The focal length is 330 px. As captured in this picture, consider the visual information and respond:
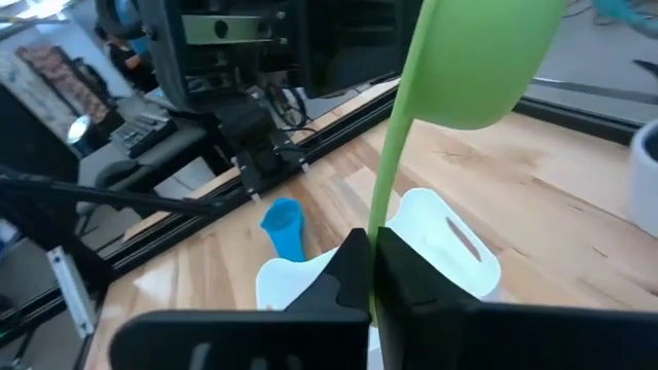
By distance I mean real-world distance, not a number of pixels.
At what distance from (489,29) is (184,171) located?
0.94 m

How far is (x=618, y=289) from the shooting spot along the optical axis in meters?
0.27

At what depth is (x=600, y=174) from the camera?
0.36 m

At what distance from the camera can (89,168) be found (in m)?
1.06

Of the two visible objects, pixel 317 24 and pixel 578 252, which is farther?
pixel 578 252

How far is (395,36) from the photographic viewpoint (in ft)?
0.45

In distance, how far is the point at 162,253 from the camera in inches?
23.66

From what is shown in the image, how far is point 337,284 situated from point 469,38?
6.8 cm

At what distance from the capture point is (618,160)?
14.39 inches

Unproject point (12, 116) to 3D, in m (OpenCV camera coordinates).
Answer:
(-3.234, -0.728, 3.280)

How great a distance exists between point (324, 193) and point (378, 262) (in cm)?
46.2

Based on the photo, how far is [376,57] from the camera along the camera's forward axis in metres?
0.14

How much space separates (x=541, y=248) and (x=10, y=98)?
4.75 m

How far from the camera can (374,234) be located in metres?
0.10

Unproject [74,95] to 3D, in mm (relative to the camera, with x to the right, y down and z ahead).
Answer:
(-3277, -1185, 4108)

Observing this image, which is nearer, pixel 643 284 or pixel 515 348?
pixel 515 348

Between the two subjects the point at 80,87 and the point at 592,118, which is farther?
the point at 80,87

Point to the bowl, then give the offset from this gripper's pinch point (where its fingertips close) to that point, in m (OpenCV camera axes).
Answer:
(478, 62), offset (0.027, -0.052, -0.024)
